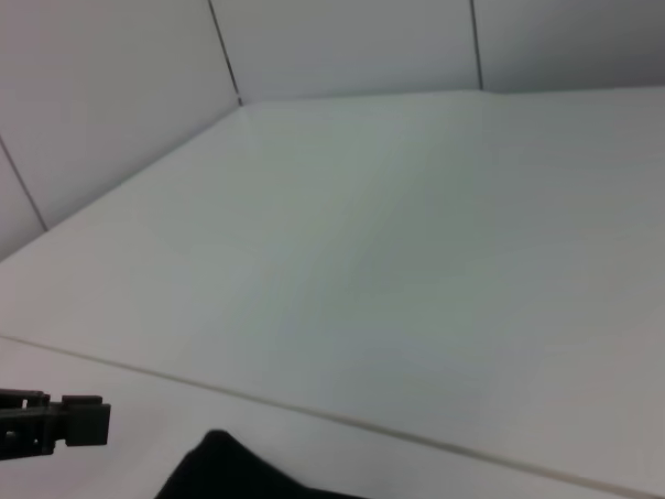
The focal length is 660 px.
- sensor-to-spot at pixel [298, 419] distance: 17 in.
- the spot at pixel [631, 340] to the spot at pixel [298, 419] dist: 9 in.
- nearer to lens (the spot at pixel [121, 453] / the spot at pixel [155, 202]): The spot at pixel [121, 453].
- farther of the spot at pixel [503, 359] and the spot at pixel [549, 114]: The spot at pixel [549, 114].
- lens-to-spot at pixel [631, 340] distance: 17 in.
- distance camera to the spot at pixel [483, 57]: 34 in.
